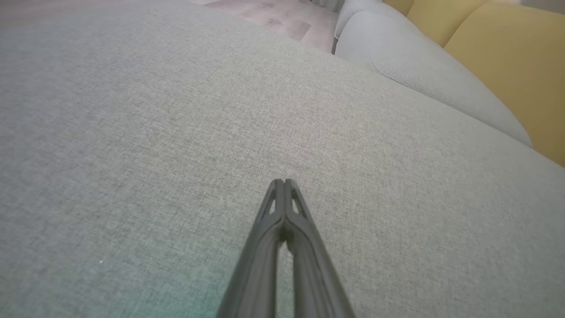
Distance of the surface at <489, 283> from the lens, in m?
approx. 0.137 meters
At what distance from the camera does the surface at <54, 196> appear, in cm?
approx. 10.2 centimeters
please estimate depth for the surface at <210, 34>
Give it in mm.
approx. 255 millimeters
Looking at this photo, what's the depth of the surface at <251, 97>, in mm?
approx. 186 millimeters
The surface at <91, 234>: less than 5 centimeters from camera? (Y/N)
N
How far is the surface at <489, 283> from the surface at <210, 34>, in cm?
approx. 34.9 centimeters
